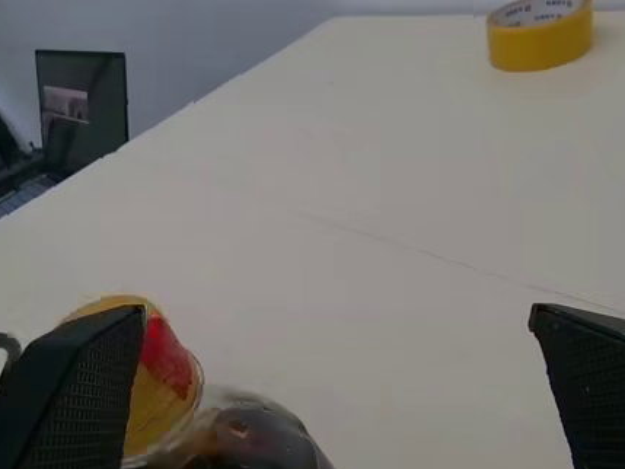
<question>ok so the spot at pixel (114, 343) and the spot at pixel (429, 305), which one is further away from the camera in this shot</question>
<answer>The spot at pixel (429, 305)</answer>
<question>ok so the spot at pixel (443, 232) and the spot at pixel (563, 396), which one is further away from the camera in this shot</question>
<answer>The spot at pixel (443, 232)</answer>
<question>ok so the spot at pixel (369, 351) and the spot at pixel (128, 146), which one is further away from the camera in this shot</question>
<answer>The spot at pixel (128, 146)</answer>
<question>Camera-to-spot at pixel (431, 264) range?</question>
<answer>351 millimetres</answer>
